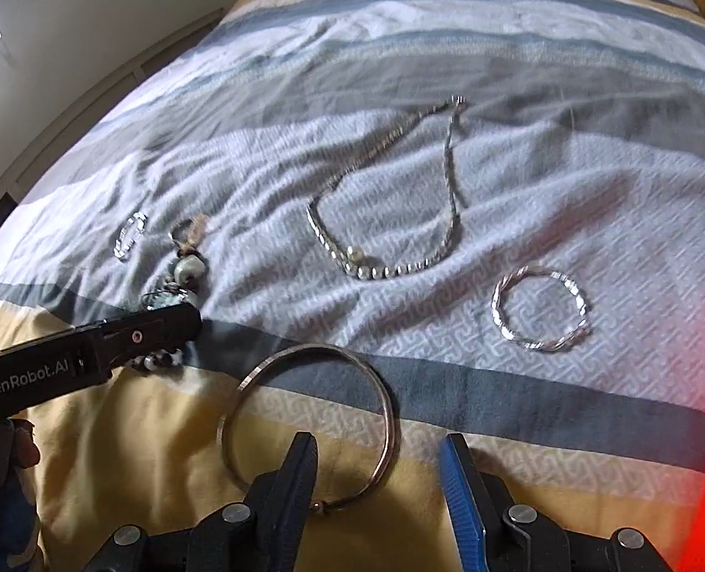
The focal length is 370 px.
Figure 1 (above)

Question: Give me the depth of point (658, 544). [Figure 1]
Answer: Roughly 6.7 cm.

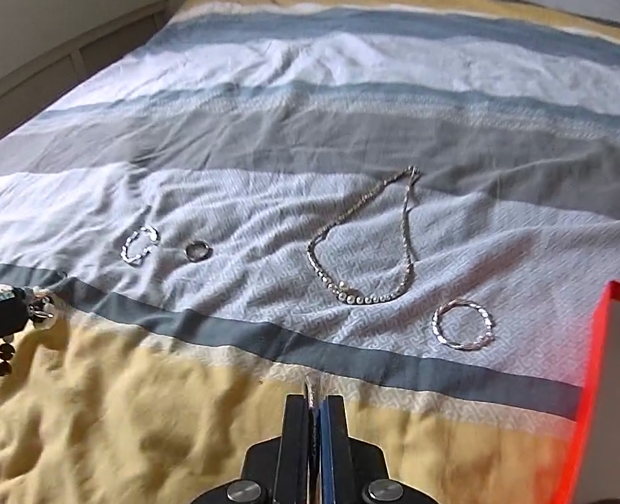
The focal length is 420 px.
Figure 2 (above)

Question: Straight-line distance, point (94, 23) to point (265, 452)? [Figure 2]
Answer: Roughly 202.2 cm.

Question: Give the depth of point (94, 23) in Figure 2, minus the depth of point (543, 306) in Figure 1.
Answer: 137.4 cm.

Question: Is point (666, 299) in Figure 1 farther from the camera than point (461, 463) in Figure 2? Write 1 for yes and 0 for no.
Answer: 0

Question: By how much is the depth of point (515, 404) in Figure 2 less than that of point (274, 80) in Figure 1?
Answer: 16.9 cm.

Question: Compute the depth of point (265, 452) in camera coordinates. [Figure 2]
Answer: Roughly 9.4 cm.

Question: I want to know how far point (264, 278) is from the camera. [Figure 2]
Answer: Roughly 30.8 cm.

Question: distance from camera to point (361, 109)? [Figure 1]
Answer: Roughly 26.2 cm.

